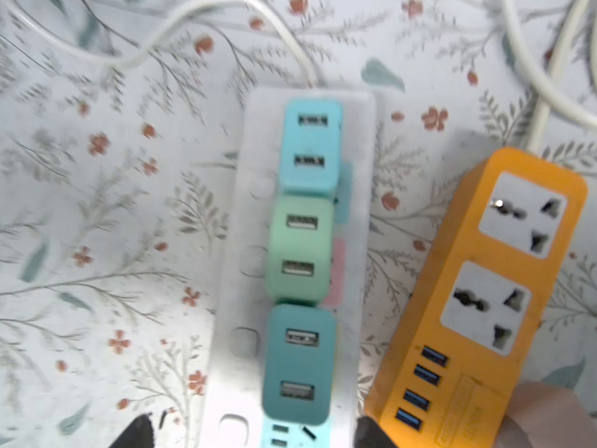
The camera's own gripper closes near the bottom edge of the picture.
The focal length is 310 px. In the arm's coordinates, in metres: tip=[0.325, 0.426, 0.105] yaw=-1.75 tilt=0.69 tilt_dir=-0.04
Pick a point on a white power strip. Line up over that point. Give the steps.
White power strip: at (225, 409)
Going straight down, the gripper lands at: (263, 417)
Offset right in the picture ≈ -0.024 m
Offset up in the picture ≈ -0.007 m (measured parallel to the ground, though from here the point appears above the landing spot)
Picture right, in the arm's axes = (cos(yaw), sin(yaw)) = (cos(-1.75), sin(-1.75)) = (-0.178, -0.984)
Picture up, in the arm's axes = (-sin(yaw), cos(yaw)) = (0.984, -0.178)
Move = offset right × picture right + offset up × picture up = -0.024 × (-0.178, -0.984) + (-0.007) × (0.984, -0.178) = (-0.003, 0.025) m
New position = tip + move = (0.325, 0.426) + (-0.003, 0.025) = (0.322, 0.451) m
Distance to move = √((-0.003)² + 0.025²) = 0.025 m
Lined up already (within 0.02 m)? 0.025 ≥ 0.02, so no
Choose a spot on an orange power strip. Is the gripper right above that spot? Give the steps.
Orange power strip: at (482, 298)
Going straight down, the gripper lands at: (263, 417)
Offset right in the picture ≈ 0.107 m
Offset up in the picture ≈ 0.045 m
Picture right, in the arm's axes = (cos(yaw), sin(yaw)) = (cos(-1.75), sin(-1.75)) = (-0.178, -0.984)
Picture up, in the arm's axes = (-sin(yaw), cos(yaw)) = (0.984, -0.178)
Move = offset right × picture right + offset up × picture up = 0.107 × (-0.178, -0.984) + 0.045 × (0.984, -0.178) = (0.025, -0.113) m
New position = tip + move = (0.325, 0.426) + (0.025, -0.113) = (0.350, 0.313) m
Distance to move = √(0.025² + (-0.113)²) = 0.116 m
Lined up (within 0.02 m)? 0.116 ≥ 0.02, so no
